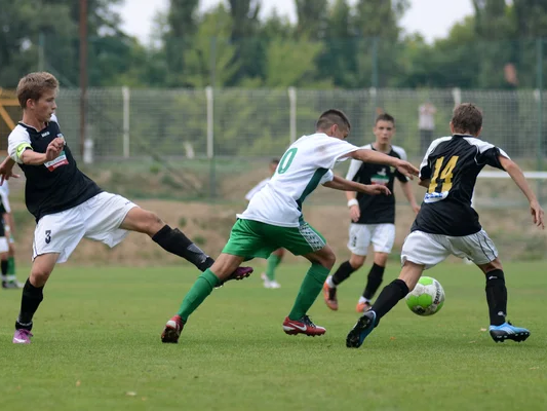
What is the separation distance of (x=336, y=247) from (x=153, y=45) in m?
25.2

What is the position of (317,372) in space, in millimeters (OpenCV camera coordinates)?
(285, 1078, 13094)

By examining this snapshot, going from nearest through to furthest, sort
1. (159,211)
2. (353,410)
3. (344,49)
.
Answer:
1. (353,410)
2. (159,211)
3. (344,49)

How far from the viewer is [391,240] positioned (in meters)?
24.2

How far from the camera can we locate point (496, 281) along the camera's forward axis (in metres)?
17.0

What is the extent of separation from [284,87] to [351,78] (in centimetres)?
794

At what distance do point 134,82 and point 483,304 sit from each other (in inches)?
2060

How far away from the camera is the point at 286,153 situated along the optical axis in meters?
16.8

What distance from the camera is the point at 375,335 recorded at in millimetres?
17846

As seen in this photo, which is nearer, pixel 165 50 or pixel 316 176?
pixel 316 176

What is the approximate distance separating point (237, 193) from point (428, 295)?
41084mm

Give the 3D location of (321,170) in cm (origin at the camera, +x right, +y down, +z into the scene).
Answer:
(39, -29, 1655)

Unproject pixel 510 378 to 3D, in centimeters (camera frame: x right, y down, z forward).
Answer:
(148, 108, 1268)

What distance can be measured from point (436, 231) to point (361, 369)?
3382 mm

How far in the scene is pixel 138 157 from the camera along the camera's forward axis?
61.4 m

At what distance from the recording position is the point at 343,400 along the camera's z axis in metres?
11.1

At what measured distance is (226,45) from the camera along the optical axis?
7156 cm

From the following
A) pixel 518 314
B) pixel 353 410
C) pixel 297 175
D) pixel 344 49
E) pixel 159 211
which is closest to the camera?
pixel 353 410

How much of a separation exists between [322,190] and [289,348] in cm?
4473

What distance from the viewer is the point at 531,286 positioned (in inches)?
1313

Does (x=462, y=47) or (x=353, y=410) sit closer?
(x=353, y=410)

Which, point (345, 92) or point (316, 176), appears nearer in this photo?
point (316, 176)

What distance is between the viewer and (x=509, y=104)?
194 feet
